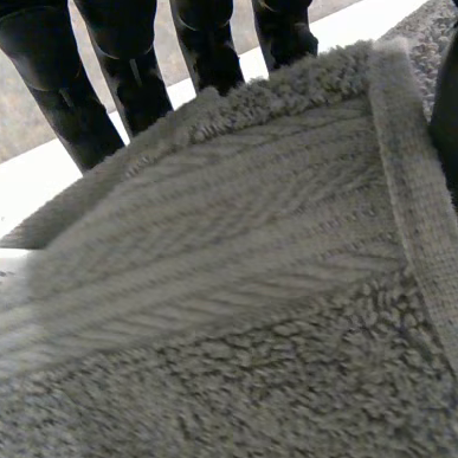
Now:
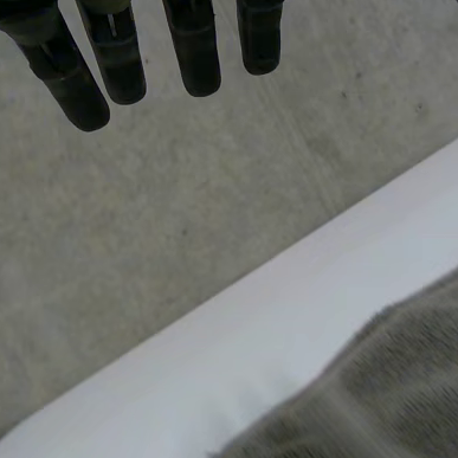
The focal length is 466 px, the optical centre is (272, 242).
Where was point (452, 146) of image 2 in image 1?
[347, 10]
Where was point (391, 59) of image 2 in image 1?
out of view
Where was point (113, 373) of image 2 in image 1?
out of view
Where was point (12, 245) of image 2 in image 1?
out of view
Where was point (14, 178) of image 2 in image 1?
out of view
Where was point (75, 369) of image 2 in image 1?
out of view
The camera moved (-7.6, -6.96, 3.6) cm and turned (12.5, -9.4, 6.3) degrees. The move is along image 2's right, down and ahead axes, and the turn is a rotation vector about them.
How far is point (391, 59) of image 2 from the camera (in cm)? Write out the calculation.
Same point in image 1: out of view, so can't triangulate
Estimated depth ≈ 71.2 cm
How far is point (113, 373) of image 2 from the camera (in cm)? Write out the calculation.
Same point in image 1: out of view, so can't triangulate
Estimated depth ≈ 59.5 cm
